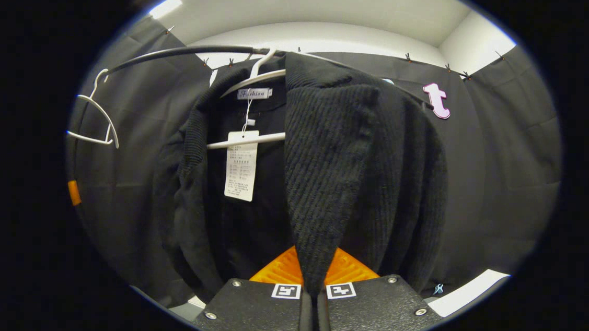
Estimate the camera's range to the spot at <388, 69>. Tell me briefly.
About 80.4 cm from the camera.

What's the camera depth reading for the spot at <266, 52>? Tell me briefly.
About 22.0 cm.

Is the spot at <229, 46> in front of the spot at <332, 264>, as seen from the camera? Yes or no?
no

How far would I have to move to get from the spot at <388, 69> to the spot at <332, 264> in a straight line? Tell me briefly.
approx 121.8 cm

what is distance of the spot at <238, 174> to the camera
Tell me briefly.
Maybe 20.3 cm.

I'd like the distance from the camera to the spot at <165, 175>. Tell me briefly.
Maybe 19.9 cm.

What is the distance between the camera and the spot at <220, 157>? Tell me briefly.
About 21.5 cm from the camera.

